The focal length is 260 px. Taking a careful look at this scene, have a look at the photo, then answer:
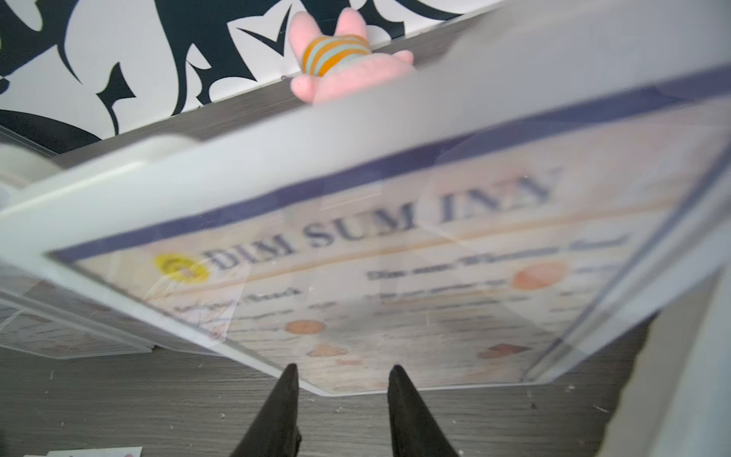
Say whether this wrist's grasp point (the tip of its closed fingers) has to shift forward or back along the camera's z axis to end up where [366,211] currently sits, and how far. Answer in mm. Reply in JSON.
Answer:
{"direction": "back", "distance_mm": 39}

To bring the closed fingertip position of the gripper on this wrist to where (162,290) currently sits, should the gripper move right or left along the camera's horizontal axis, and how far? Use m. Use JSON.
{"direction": "left", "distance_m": 0.060}

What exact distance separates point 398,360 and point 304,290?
8.2 centimetres

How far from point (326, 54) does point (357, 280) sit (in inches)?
10.42

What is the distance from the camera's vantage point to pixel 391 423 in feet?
0.280

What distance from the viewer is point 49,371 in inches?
12.63

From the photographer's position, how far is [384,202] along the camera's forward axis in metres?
0.055

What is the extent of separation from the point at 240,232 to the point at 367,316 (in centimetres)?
5.4

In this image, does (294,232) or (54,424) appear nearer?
(294,232)

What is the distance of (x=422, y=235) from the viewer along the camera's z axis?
6.2 cm

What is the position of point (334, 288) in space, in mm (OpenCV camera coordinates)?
(-5, 17, 79)

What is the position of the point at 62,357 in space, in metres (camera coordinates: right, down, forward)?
(-0.360, 0.147, 0.317)

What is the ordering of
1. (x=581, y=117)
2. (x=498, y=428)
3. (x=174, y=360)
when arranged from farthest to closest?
1. (x=174, y=360)
2. (x=498, y=428)
3. (x=581, y=117)

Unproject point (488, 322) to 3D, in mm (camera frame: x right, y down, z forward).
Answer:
(53, 33, 99)

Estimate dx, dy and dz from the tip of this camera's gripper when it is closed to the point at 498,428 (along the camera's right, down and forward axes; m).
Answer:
(0.101, 0.076, 0.081)

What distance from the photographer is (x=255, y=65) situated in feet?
1.306

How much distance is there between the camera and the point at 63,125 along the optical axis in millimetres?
486

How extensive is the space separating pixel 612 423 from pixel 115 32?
0.647 metres

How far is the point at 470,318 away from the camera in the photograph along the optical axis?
9.6 centimetres

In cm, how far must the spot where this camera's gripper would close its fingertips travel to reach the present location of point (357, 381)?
8.8

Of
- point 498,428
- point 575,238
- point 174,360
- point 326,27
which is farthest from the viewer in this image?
point 326,27

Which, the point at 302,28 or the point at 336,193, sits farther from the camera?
the point at 302,28

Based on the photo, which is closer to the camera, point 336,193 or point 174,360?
point 336,193

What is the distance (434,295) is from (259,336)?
74 mm

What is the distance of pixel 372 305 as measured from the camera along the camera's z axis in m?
0.087

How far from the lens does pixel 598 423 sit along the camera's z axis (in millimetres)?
162

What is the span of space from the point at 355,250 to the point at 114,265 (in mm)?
67
